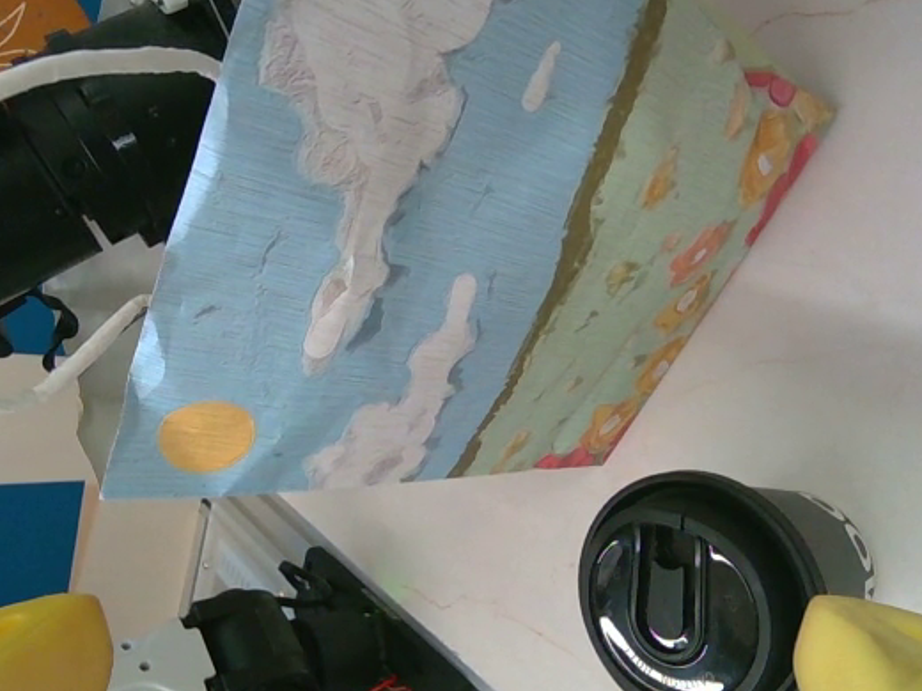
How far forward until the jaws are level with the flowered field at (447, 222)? Something like 150 millimeters.
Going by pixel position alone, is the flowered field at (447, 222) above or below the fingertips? In the photo, the flowered field at (447, 222) is above the fingertips.
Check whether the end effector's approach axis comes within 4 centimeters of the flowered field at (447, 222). Yes.
